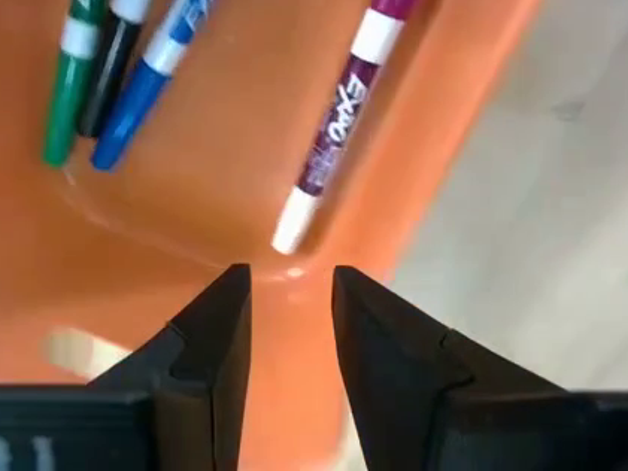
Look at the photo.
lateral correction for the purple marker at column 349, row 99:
Right.
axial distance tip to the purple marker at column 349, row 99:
2 in.
